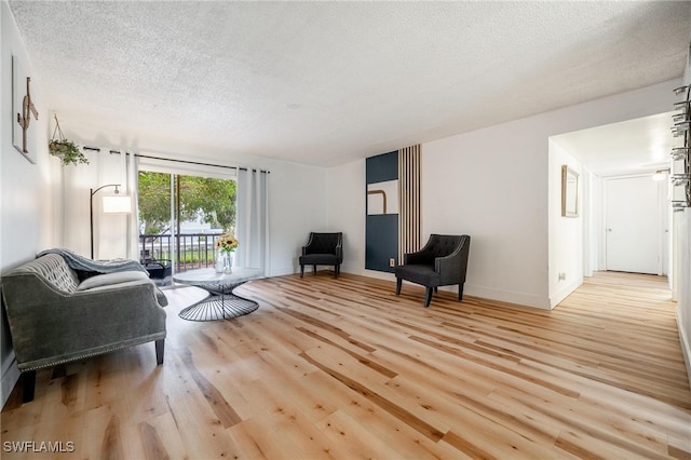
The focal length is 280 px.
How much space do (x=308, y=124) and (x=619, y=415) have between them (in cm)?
377

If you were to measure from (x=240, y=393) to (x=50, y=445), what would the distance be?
831 millimetres

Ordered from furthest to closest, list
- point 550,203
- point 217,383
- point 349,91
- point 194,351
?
1. point 550,203
2. point 349,91
3. point 194,351
4. point 217,383

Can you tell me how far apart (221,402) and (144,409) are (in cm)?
41

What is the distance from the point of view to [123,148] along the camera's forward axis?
4.07 metres

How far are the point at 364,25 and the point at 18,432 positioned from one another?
9.63ft

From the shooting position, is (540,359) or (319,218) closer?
(540,359)

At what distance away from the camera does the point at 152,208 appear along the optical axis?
4527 mm

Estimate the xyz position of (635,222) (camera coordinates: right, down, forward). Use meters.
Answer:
(5.82, -0.14, 5.67)

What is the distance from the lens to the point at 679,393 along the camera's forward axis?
169 centimetres

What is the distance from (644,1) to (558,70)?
0.74 metres

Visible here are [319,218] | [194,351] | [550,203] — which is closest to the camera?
[194,351]

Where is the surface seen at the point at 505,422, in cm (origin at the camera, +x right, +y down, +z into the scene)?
(82, 99, 145)

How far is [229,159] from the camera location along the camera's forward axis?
5094 mm

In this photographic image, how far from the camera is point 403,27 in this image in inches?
73.7

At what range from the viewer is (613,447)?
1287 mm

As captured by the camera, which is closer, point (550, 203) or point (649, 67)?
point (649, 67)

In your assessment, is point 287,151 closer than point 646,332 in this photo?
No

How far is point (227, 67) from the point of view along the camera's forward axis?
235 centimetres

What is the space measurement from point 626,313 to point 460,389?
2839mm

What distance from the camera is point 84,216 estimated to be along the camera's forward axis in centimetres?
371

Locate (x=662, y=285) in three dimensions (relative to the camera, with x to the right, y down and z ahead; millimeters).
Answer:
(5081, 892, 4527)

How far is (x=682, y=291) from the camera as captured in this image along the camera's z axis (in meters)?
2.47
